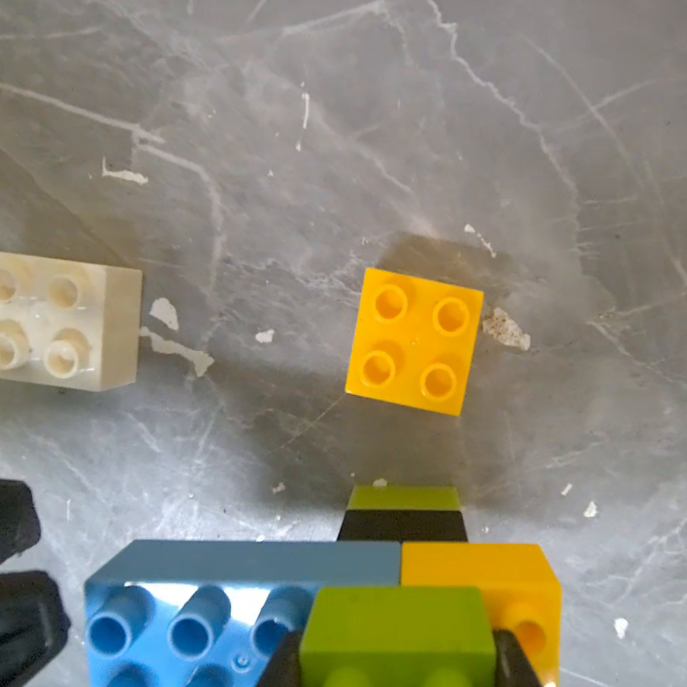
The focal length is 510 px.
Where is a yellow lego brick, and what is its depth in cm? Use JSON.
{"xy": [416, 331], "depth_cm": 13.3}
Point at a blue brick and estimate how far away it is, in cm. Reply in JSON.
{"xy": [193, 609], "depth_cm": 10.0}
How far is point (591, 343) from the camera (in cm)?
15.2
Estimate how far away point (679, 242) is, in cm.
14.8
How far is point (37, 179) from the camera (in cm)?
15.1
